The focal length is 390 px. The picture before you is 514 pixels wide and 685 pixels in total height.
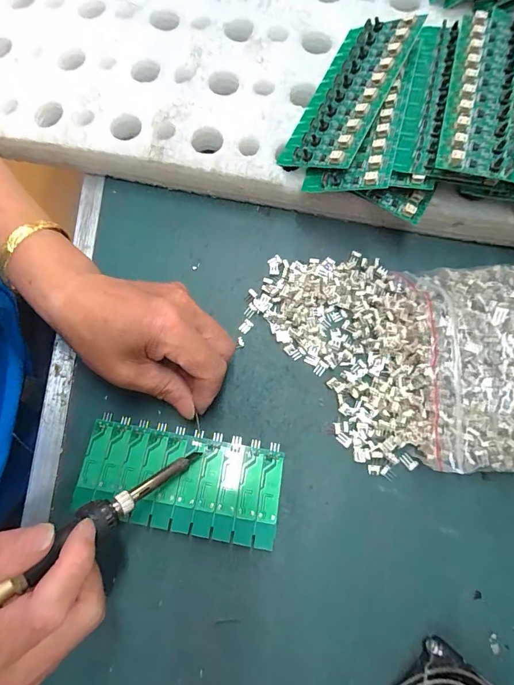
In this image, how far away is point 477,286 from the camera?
11.64 inches

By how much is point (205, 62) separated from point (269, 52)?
0.06m

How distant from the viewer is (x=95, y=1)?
0.35 meters

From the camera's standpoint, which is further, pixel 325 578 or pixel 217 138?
pixel 217 138

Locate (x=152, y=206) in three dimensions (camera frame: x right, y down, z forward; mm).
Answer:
(-95, -121, 335)

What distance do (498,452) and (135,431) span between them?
24.5cm

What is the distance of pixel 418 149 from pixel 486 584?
0.979 feet

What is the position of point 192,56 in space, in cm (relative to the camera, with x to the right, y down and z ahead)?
(-5.9, -25.1, 33.4)

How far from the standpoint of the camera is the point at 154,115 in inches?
12.43

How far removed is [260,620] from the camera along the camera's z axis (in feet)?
0.84

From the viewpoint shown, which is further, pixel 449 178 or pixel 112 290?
pixel 449 178

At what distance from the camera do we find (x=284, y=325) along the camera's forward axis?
0.30 metres

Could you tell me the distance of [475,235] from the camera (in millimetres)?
326

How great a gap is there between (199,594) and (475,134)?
35.9 centimetres

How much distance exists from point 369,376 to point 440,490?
0.296ft

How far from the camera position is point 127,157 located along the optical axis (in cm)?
30.6

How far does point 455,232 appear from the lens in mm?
325

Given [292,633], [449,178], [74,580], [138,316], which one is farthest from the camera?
[449,178]

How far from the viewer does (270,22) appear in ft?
1.15

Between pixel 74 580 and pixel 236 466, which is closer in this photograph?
pixel 74 580

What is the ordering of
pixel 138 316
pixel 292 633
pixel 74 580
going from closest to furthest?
pixel 74 580 → pixel 138 316 → pixel 292 633

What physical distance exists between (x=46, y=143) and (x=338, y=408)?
1.046 ft

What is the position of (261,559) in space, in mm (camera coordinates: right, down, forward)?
(1, 147, 263)
